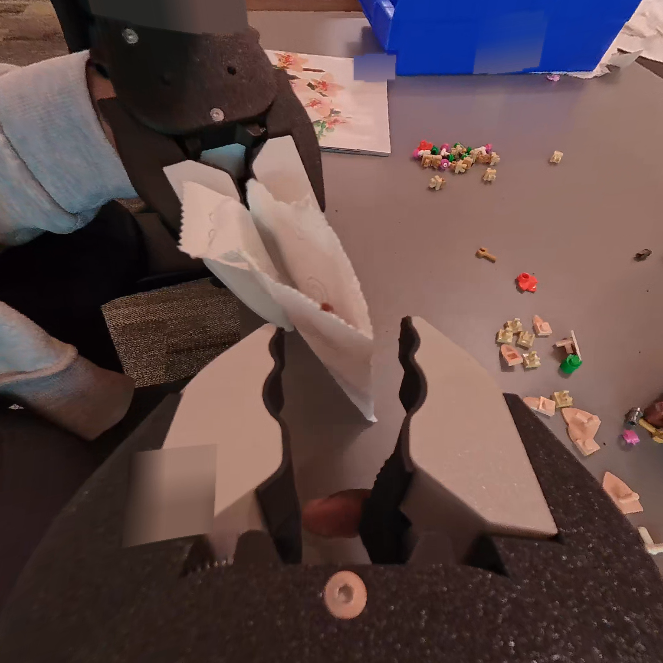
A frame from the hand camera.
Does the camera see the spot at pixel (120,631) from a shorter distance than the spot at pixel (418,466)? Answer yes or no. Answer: yes
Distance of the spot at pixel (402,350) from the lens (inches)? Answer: approximately 5.7 inches
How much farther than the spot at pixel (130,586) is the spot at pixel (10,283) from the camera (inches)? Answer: approximately 8.3 inches
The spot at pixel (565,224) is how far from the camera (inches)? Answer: approximately 10.9 inches
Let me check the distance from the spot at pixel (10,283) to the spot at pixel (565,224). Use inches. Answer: approximately 16.5 inches
